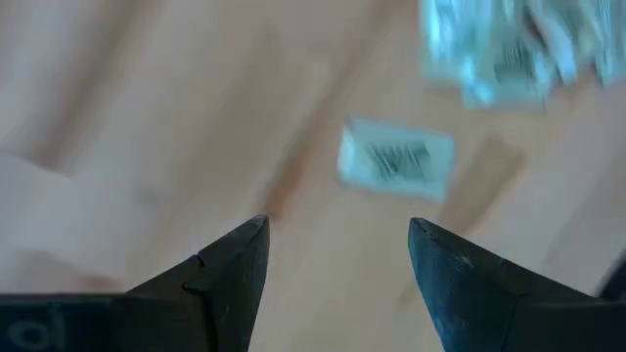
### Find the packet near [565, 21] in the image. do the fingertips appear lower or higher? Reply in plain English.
In the image, the fingertips appear lower than the packet near [565, 21].

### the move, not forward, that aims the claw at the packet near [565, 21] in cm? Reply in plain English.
12.8 cm right and 7.9 cm up.

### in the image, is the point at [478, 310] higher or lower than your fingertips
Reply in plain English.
The point at [478, 310] is lower in the image.

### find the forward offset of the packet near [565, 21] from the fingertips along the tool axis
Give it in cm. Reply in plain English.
Approximately 9.6 cm.

